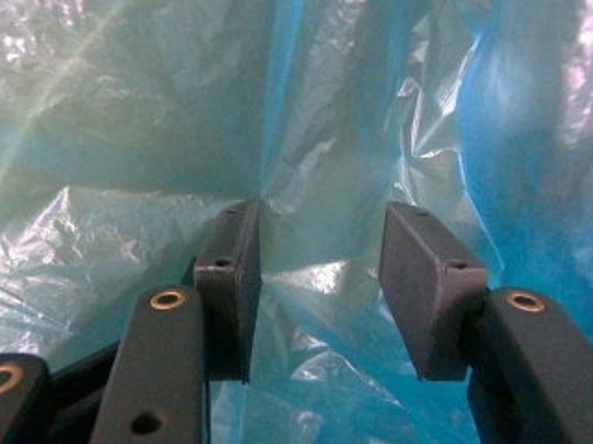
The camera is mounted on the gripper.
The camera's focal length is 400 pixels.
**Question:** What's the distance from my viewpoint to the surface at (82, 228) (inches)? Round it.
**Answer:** 6 inches

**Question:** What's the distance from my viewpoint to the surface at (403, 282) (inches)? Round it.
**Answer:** 4 inches

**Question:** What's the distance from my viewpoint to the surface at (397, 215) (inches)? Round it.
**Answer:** 4 inches

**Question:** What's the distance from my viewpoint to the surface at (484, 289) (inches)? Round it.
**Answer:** 3 inches

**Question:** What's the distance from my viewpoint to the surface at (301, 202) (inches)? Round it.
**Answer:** 6 inches

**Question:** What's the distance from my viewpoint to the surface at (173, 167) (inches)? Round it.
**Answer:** 6 inches

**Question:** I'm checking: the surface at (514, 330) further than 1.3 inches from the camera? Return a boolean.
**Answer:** true

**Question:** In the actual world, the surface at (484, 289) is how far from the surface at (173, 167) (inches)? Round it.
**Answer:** 5 inches

